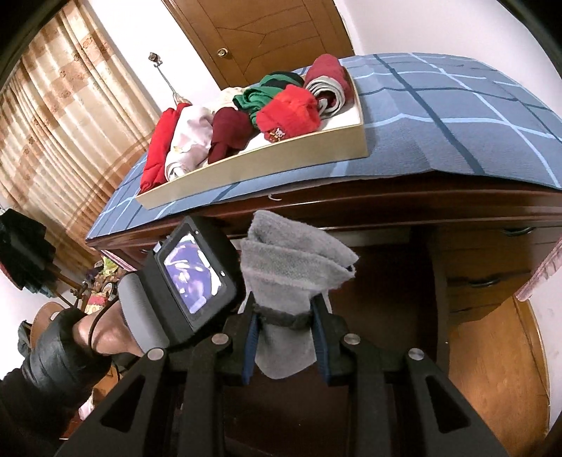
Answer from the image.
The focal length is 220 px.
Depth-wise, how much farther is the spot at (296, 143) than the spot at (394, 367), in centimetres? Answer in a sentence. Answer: The range offset of the spot at (296, 143) beyond the spot at (394, 367) is 9.8 cm.
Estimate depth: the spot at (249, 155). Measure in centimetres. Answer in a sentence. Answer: The depth of the spot at (249, 155) is 17.7 cm.
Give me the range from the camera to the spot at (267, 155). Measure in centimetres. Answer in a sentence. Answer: From the lens, the spot at (267, 155) is about 17.4 cm away.
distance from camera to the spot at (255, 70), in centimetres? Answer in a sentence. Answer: Looking through the camera, the spot at (255, 70) is about 104.4 cm away.
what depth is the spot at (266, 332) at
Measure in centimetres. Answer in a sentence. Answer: The distance from the camera to the spot at (266, 332) is 10.6 cm.
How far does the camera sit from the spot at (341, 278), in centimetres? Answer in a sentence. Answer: Measured from the camera, the spot at (341, 278) is 10.7 cm away.
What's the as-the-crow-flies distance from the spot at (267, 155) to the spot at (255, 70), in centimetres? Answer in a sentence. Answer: The Euclidean distance from the spot at (267, 155) to the spot at (255, 70) measures 135.1 cm.
